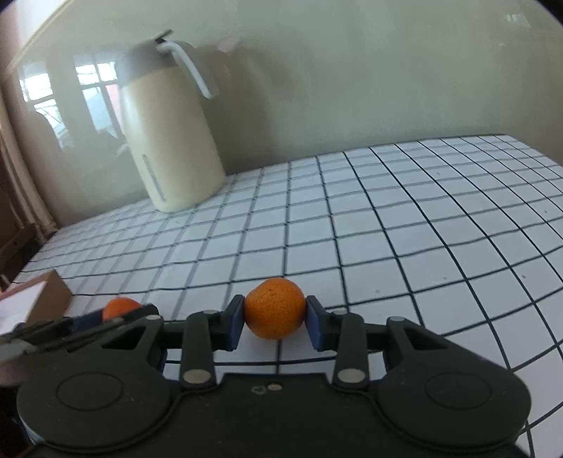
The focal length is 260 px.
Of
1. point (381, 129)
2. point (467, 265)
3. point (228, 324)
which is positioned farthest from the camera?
point (381, 129)

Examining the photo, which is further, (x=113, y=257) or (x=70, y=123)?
(x=70, y=123)

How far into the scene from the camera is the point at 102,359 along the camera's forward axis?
54mm

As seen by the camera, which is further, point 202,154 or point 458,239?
point 202,154

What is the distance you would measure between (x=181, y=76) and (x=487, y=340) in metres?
0.451

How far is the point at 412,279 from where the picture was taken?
175 mm

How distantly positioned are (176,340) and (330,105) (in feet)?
1.433

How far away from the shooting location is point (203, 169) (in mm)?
374

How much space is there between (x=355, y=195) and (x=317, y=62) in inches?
10.08

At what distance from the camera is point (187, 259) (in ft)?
0.897

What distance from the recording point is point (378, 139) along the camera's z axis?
0.429 meters

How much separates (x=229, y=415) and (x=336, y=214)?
24.5 cm

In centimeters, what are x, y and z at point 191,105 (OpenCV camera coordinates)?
(-12.5, -19.5, 33.3)

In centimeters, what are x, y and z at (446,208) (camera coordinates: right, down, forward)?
(17.5, -3.3, 22.9)

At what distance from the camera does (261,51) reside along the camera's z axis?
360mm

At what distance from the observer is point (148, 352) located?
0.065 m

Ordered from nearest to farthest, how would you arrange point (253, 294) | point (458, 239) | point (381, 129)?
point (253, 294) < point (458, 239) < point (381, 129)

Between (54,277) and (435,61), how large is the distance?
0.683 m

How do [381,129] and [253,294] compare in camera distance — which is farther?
[381,129]

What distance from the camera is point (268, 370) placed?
0.149m

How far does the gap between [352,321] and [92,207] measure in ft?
2.295

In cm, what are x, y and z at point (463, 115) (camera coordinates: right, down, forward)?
(36.3, -24.2, 37.3)

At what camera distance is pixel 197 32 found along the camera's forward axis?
339mm
